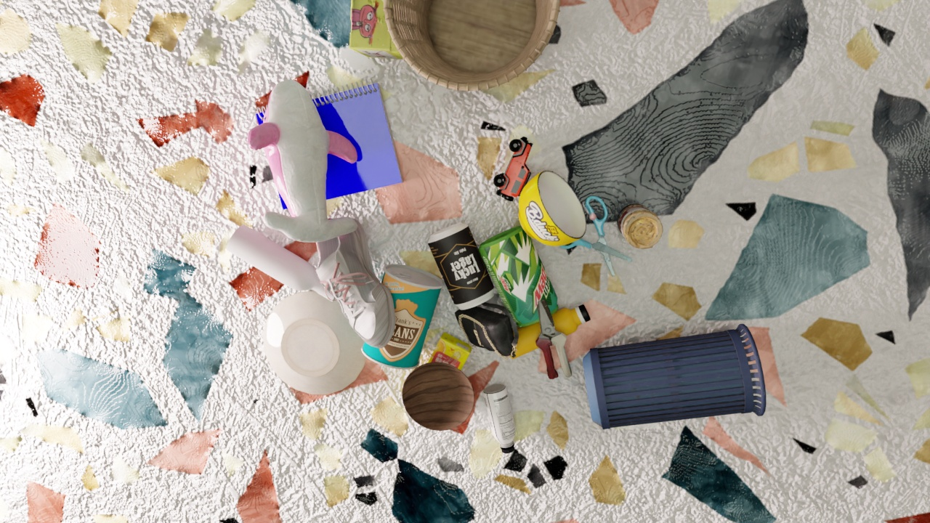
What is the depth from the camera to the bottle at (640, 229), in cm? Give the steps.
Opposite edges: (618, 226), (662, 226)
Physical size parallel to the image plane ≈ 6.8 cm
Size in pixels = 662 − 618 = 44 px
Focal length ≈ 670 px
Depth = focal length × physical size / size in pixels = 670 × 6.8 / 44 = 103.5 cm
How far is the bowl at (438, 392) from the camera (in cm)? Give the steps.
Opposite edges: (402, 397), (474, 397)
Physical size parallel to the image plane ≈ 11.9 cm
Size in pixels = 474 − 402 = 72 px
Depth = focal length × physical size / size in pixels = 670 × 11.9 / 72 = 110.7 cm
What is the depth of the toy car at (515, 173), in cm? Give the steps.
Opposite edges: (526, 137), (500, 196)
Physical size parallel to the image plane ≈ 10.1 cm
Size in pixels = √((526 − 500)² + (196 − 137)²) = 64 px
Depth = focal length × physical size / size in pixels = 670 × 10.1 / 64 = 105.7 cm
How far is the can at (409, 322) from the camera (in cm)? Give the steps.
Opposite edges: (417, 268), (389, 366)
Physical size parallel to the image plane ≈ 16.5 cm
Size in pixels = √((417 − 389)² + (366 − 268)²) = 102 px
Depth = focal length × physical size / size in pixels = 670 × 16.5 / 102 = 108.4 cm
